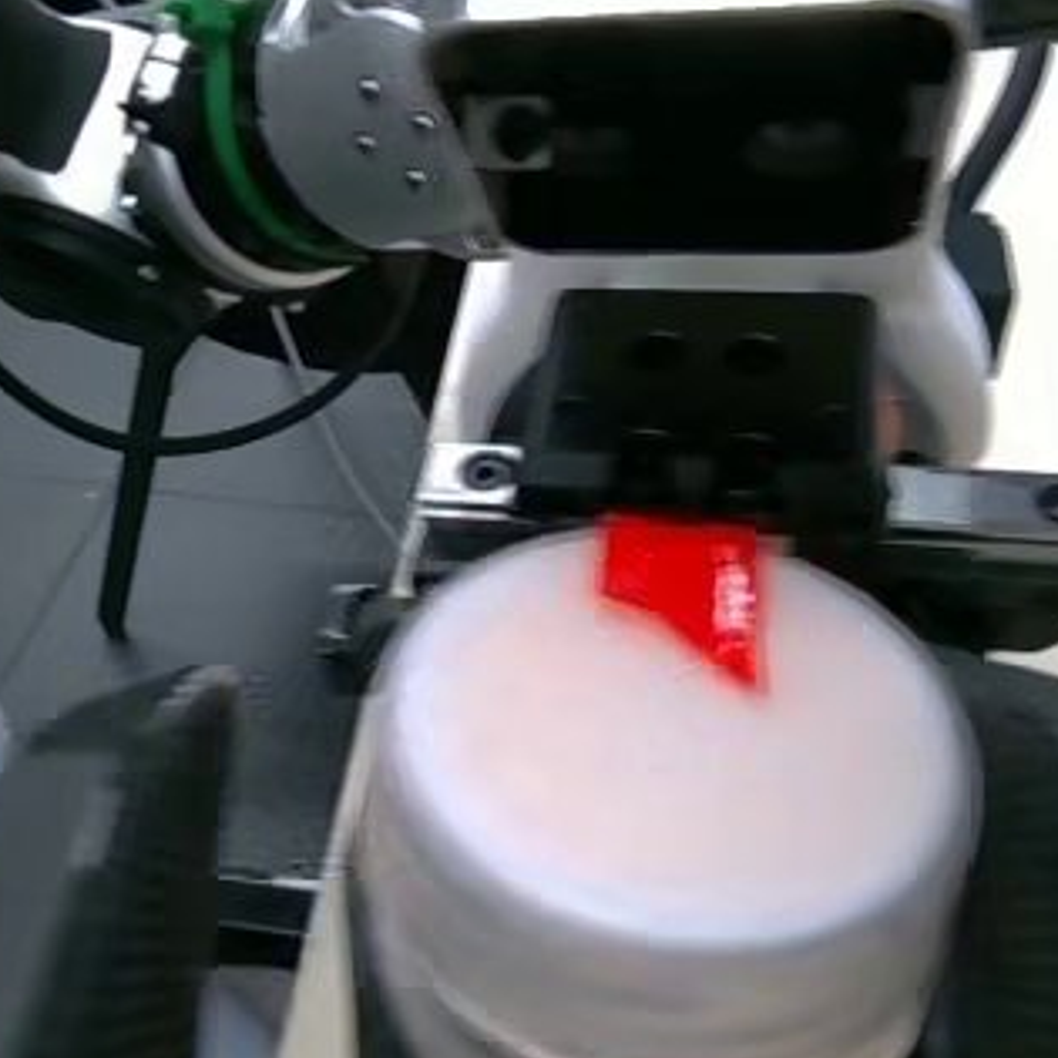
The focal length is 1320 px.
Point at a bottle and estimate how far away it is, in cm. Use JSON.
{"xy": [653, 888], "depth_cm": 7.4}
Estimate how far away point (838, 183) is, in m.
0.114
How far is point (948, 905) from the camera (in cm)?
7.8
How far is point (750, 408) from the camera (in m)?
0.132
